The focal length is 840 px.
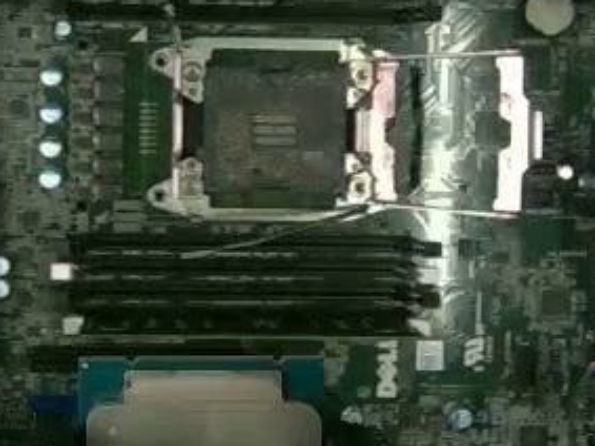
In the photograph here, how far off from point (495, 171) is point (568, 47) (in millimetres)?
61

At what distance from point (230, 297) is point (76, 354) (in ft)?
0.223

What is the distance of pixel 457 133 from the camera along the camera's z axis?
0.366m

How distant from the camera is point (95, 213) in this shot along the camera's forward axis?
0.341 metres

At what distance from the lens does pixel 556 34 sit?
1.207 ft

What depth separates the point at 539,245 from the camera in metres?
0.379

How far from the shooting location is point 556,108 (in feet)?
1.222

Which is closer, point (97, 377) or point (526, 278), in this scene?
point (97, 377)

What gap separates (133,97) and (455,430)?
0.197 m

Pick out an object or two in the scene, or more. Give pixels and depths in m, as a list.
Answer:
- socket (272,123): 0.347 m

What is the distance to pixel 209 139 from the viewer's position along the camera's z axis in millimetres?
343

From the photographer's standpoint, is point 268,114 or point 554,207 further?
point 554,207

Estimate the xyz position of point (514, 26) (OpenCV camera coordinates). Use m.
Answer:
(0.090, -0.083, 0.364)

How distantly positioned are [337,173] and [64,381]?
0.470ft

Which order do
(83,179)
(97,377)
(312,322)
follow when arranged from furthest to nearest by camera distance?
(312,322) → (83,179) → (97,377)

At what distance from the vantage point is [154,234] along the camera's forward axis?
34.4 centimetres

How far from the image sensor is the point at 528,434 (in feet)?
1.270

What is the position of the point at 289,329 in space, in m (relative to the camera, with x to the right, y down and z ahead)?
(-0.005, 0.044, 0.359)
